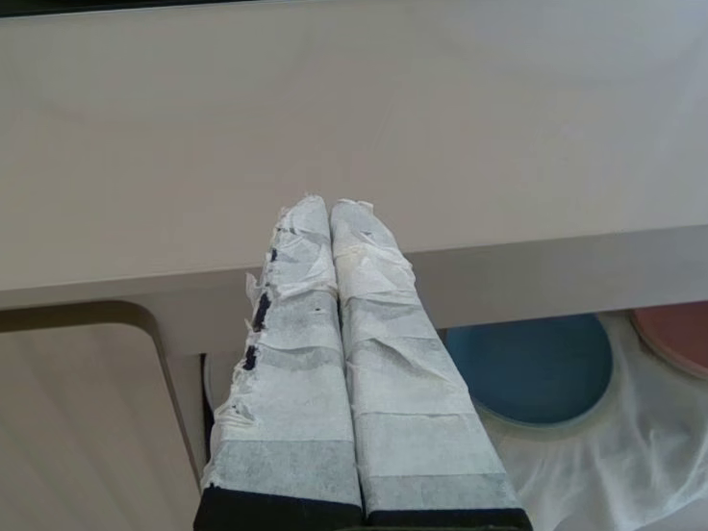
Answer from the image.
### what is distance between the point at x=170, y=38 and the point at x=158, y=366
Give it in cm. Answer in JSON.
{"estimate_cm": 25.4}

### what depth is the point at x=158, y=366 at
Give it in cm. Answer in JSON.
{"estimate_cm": 39.2}

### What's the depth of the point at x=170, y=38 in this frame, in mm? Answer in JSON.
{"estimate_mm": 471}

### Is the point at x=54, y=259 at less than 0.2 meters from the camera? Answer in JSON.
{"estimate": false}

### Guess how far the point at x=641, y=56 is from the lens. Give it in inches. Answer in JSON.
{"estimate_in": 19.7}

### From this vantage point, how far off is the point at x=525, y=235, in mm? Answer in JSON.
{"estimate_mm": 369}

